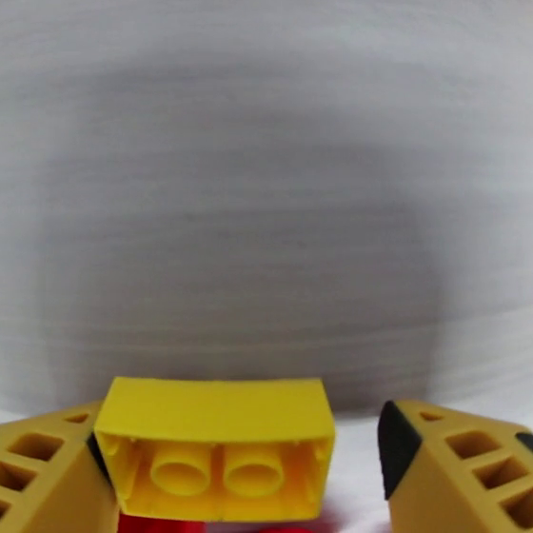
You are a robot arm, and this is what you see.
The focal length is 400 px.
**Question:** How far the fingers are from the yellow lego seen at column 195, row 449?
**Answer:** Approximately 2.7 cm.

